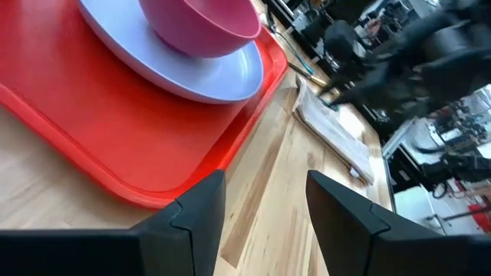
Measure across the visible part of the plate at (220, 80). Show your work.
Physical size ~ 20.1 cm
Edge pixels: (87, 22), (260, 84)
Size in pixels = sqrt((260 - 87)**2 + (84 - 22)**2) = 184 px
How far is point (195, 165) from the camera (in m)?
0.240
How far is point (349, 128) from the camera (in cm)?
61.8
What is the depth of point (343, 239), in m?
0.074
